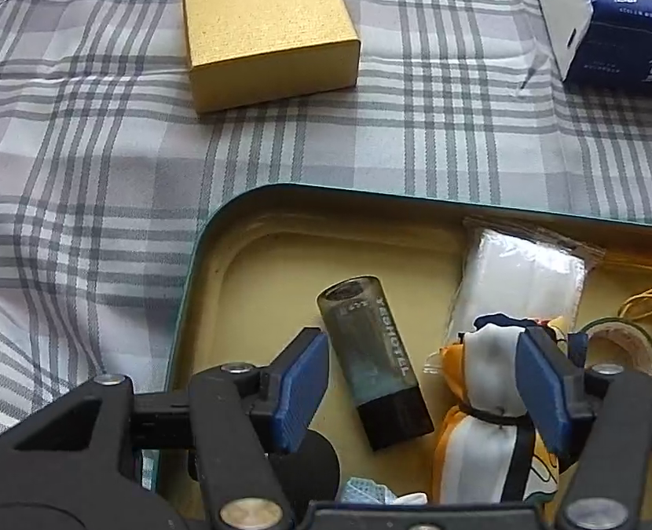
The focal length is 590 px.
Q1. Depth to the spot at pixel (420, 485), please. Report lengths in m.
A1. 0.227 m

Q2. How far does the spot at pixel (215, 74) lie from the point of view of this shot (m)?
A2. 0.273 m

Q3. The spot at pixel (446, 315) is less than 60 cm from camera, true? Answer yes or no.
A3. yes

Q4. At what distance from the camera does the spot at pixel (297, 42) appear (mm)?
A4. 272 mm

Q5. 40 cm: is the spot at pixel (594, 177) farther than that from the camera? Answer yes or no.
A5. no

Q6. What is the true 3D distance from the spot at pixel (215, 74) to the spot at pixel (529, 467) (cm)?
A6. 22.2 cm

